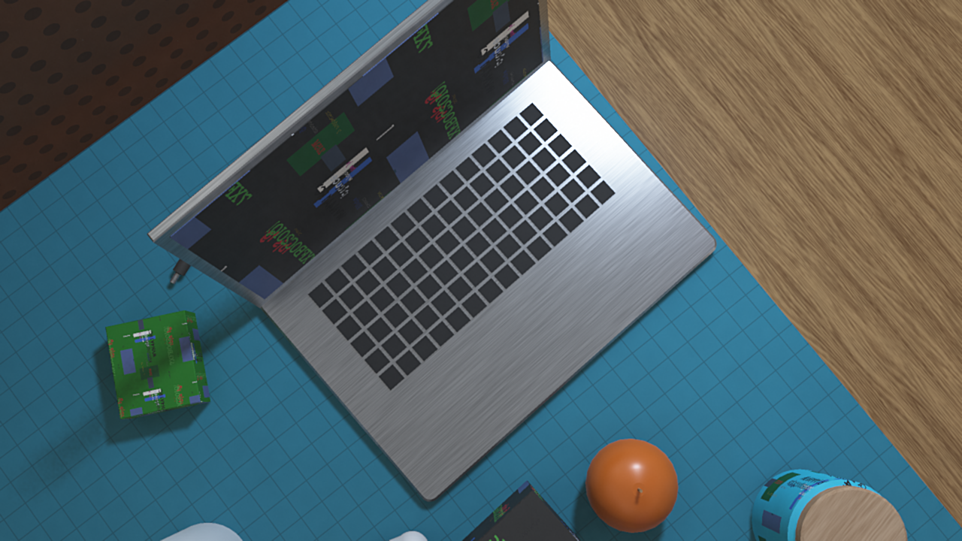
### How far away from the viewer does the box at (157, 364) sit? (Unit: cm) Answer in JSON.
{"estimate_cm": 77.6}

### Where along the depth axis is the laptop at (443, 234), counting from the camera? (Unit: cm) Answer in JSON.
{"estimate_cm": 80.9}

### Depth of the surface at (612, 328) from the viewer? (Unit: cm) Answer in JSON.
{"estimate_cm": 80.0}

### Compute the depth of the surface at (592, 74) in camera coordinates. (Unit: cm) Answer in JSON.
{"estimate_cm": 163.8}

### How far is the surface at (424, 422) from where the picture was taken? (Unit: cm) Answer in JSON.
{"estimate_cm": 78.9}

